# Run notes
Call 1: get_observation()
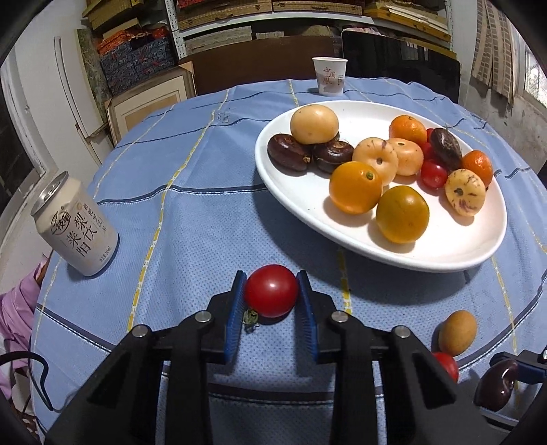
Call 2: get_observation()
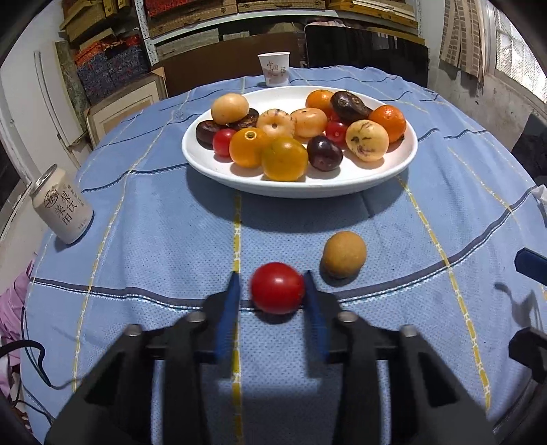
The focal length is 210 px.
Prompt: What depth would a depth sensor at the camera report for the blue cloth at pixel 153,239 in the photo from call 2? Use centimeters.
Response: 16

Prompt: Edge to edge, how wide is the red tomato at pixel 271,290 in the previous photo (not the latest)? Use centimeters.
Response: 3

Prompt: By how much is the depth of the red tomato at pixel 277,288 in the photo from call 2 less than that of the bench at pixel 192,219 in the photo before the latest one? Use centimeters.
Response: 7

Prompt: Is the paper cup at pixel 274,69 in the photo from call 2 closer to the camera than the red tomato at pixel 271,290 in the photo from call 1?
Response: No.

